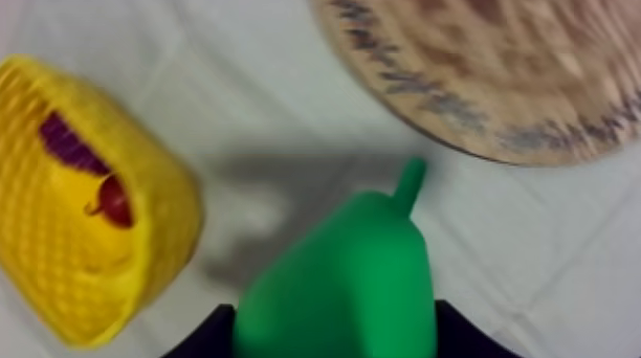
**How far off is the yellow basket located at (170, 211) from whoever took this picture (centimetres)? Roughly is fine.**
29 centimetres

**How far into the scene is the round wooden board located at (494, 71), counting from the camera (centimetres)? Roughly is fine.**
28 centimetres

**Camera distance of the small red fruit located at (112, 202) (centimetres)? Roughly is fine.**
31 centimetres

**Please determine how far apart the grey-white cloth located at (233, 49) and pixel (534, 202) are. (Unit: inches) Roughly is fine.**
11 inches

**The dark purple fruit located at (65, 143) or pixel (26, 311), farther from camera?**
Pixel (26, 311)

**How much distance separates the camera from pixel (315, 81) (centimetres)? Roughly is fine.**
31 centimetres

